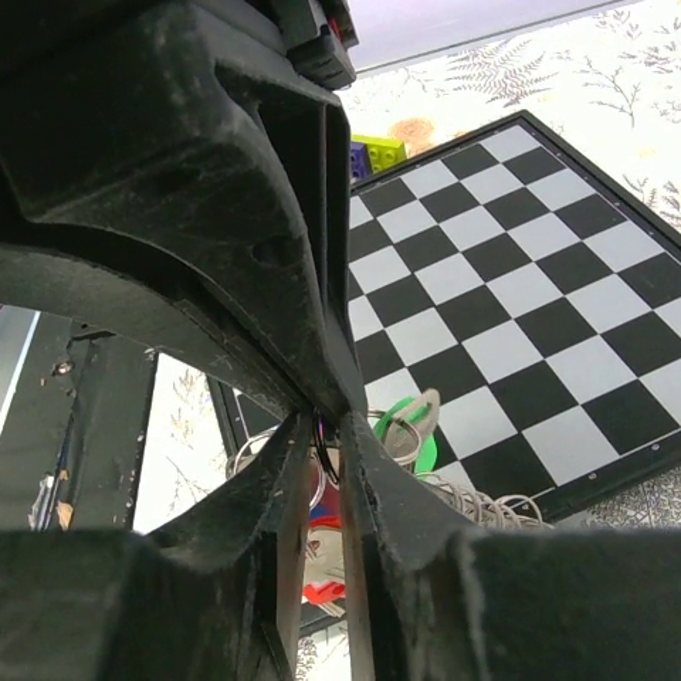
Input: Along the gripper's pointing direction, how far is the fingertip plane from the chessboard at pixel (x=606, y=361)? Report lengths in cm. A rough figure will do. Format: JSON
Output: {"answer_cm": 13}
